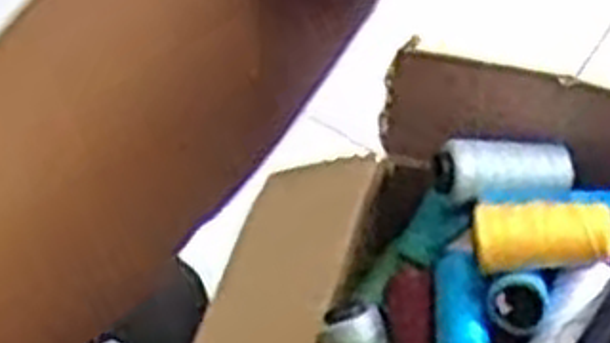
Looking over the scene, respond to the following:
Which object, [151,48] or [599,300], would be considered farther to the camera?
[599,300]

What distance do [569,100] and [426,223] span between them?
15.9 centimetres

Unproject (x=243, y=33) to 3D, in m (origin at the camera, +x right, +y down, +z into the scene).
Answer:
(-0.015, -0.035, 0.330)

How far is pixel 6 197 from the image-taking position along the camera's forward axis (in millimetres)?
297

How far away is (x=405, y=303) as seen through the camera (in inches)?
41.24

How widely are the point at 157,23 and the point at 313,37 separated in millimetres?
41

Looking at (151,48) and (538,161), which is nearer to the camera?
(151,48)

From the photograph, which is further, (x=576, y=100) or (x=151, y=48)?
(x=576, y=100)

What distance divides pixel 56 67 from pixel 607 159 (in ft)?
2.752

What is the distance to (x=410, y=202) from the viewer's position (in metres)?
1.144

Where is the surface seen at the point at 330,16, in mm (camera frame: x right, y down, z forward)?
(7, -40, 340)

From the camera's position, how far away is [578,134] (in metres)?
1.090

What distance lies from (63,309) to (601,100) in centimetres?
82.2

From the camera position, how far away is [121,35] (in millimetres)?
323

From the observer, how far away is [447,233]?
1111 millimetres

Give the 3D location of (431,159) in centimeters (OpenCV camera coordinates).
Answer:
(10.3, -1.0, 107.2)

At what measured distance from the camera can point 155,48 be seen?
1.059 feet

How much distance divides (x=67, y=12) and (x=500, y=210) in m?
0.724

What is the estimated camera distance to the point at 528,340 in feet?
3.296

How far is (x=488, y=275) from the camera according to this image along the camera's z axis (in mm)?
1002
